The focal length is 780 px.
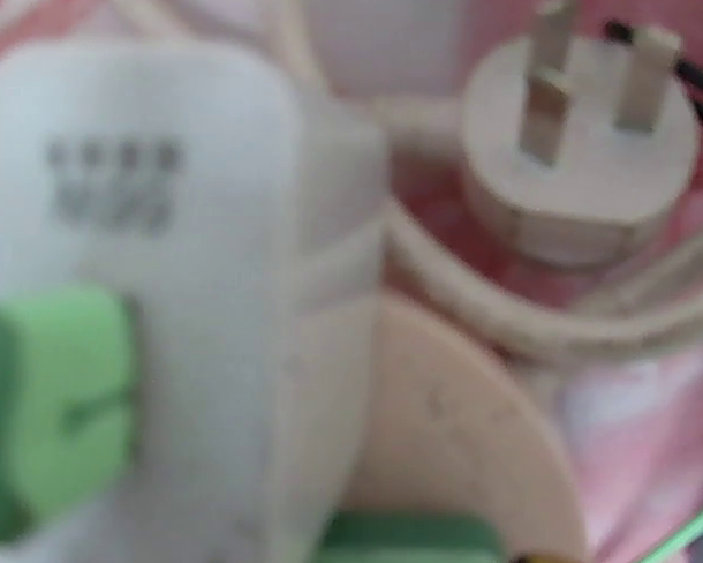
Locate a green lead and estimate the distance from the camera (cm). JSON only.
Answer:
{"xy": [55, 398], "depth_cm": 5.0}

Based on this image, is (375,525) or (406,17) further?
(406,17)

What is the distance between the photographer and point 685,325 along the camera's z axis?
4.63 inches

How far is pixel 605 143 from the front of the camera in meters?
0.107

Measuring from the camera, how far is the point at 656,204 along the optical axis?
0.104 m

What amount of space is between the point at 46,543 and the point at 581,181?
0.275 ft

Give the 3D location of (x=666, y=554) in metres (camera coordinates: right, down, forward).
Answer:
(0.061, 0.055, 0.135)

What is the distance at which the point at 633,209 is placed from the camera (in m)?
0.104

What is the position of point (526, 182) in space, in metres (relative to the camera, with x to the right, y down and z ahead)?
(0.025, -0.014, 0.107)

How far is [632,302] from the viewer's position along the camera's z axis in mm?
125

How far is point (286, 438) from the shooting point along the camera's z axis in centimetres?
6.1

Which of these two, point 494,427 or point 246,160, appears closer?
point 246,160

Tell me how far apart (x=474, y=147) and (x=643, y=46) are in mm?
29

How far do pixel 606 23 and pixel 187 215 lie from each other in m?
0.090

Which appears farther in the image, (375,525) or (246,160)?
(375,525)

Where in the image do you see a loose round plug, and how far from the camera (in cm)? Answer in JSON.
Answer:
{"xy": [581, 144], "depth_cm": 10.8}

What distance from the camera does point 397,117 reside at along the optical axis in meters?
0.122

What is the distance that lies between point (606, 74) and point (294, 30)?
0.052 m

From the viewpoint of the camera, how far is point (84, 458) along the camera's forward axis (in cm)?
5.4
